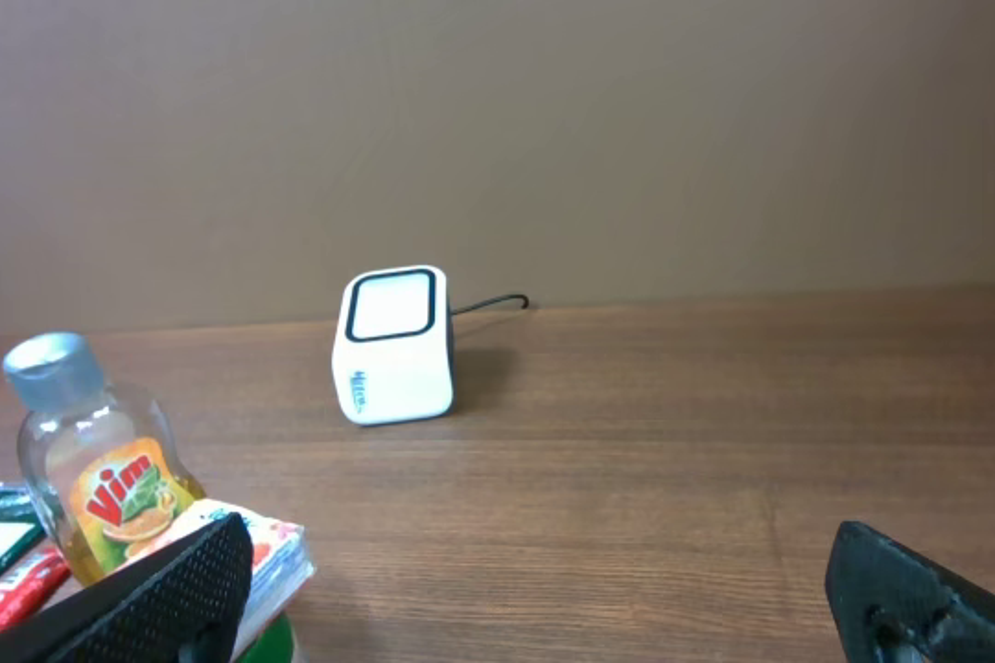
1. What's the remaining forward stroke to the bottle?
[A] 148 millimeters [B] 91 millimeters
A
2. sideways move needed to align with the bottle?
[A] 200 millimeters to the left [B] 200 millimeters to the right
A
